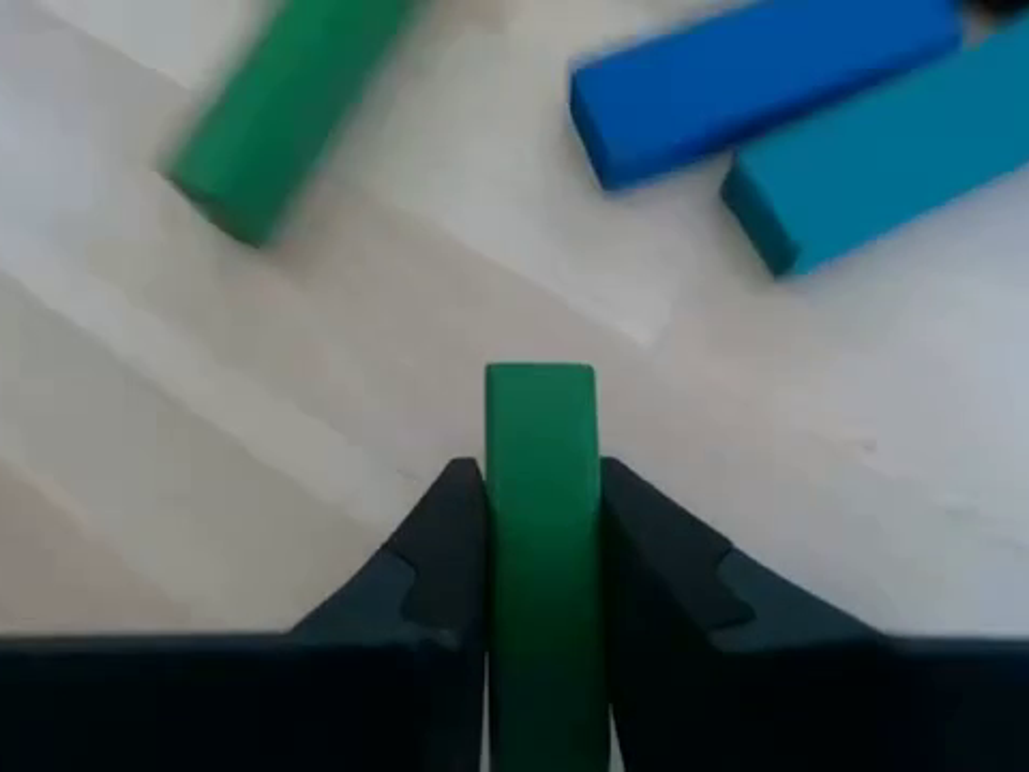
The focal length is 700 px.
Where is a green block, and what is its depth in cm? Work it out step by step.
Position in the image: (247, 157)
Edges: (241, 65), (337, 125)
Apparent size = sqrt((337 - 241)^2 + (125 - 65)^2) = 113 px
Physical size ≈ 2.3 cm
Distance from the camera = focal length * physical size / apparent size = 700 * 2.3 / 113 = 14.2 cm
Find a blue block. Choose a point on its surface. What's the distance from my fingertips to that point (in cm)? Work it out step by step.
Where the fingertips would meet: at (537, 511), depth ≈ 10.9 cm
Blue block: at (873, 161), depth ≈ 12.9 cm
Ahead = object depth - fingertip depth = 12.9 - 10.9 = 2.0 cm
Right of the fingertips ≈ 6.5 cm
Down from the fingertips ≈ -6.2 cm
Straight-line distance = sqrt(ahead^2 + right^2 + down^2) = sqrt(2.0^2 + 6.5^2 + (-6.2)^2) = 9.2 cm
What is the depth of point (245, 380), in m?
0.146
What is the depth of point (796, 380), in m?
0.133
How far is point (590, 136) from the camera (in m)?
0.142
